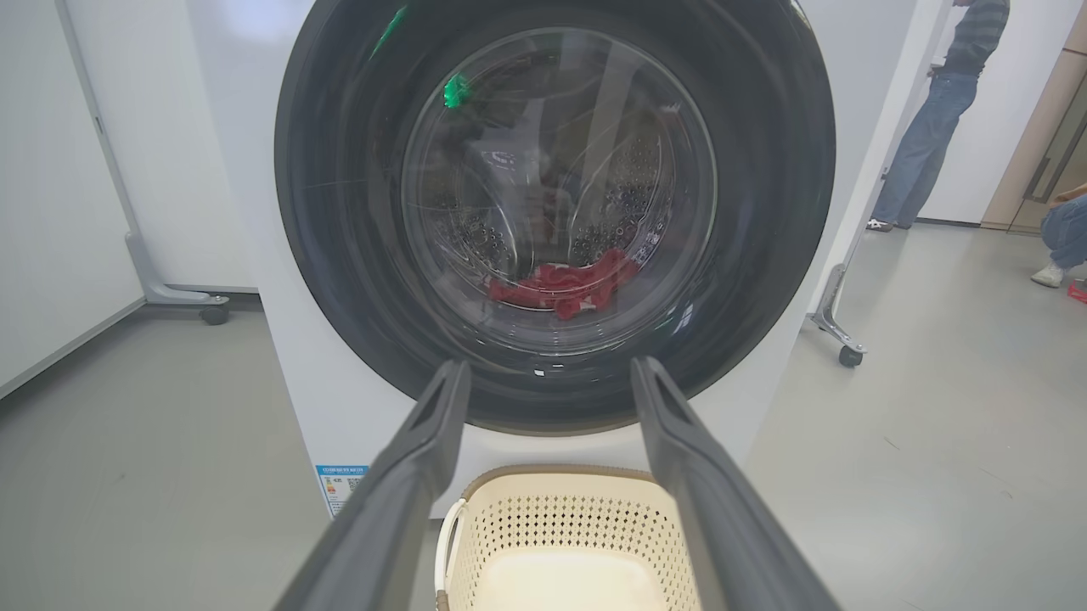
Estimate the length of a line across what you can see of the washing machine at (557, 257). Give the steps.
Physical size ≈ 48.5 cm
Endpoints: (252, 257), (812, 257)
Apparent size = 812 - 252 = 560 px
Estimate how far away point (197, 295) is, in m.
0.960
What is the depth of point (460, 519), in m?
0.448
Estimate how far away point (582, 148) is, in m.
0.398
